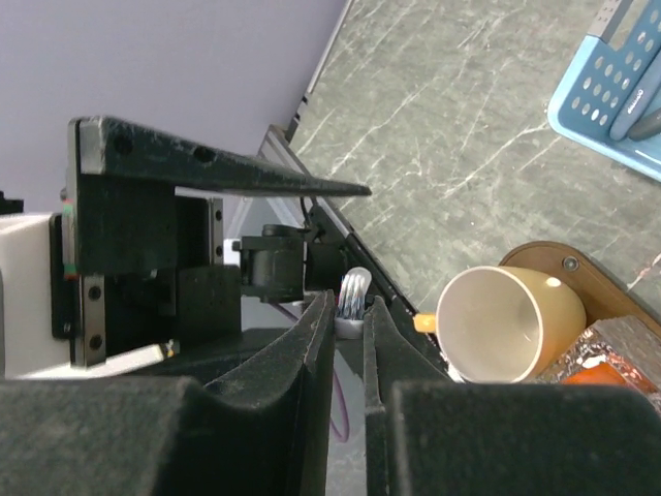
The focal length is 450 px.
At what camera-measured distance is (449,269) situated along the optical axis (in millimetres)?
470

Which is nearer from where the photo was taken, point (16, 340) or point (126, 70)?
point (16, 340)

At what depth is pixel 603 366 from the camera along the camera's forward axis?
24.9 cm

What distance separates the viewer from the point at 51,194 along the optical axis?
0.67 m

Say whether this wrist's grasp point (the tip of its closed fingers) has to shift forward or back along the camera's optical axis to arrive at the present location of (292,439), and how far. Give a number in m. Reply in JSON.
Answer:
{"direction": "back", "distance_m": 0.079}

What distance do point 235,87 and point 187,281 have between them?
540mm

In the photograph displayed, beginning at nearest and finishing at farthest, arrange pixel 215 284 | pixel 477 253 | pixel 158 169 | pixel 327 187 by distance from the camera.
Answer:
pixel 158 169, pixel 327 187, pixel 215 284, pixel 477 253

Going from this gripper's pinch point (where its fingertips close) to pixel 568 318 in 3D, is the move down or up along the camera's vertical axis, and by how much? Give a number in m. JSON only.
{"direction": "down", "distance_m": 0.028}

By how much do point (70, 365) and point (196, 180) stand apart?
88 mm

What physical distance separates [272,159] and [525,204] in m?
0.46

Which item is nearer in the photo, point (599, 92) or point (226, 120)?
point (599, 92)

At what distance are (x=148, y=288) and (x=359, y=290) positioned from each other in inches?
4.86

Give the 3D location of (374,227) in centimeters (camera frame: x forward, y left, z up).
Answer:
(56.4, -5.6, 2.5)

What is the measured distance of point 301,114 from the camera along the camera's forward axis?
2.402 feet

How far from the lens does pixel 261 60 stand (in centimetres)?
68.3

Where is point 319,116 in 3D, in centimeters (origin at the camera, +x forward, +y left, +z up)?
(66.6, 1.5, 19.5)

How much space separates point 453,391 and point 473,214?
44.1 cm

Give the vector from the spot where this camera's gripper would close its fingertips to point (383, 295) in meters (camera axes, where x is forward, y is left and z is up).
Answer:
(0.388, -0.058, -0.039)

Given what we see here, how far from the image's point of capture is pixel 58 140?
0.63 meters

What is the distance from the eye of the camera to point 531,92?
405 mm

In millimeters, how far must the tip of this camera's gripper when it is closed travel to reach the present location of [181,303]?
107

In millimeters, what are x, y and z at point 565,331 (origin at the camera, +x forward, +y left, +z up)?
(275, -151, -53)

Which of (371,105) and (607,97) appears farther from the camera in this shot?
(371,105)

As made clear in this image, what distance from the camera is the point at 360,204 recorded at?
0.58 metres

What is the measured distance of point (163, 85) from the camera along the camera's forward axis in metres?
0.64

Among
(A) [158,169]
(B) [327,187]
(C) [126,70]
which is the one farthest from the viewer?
(C) [126,70]

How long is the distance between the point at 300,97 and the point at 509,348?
563 mm
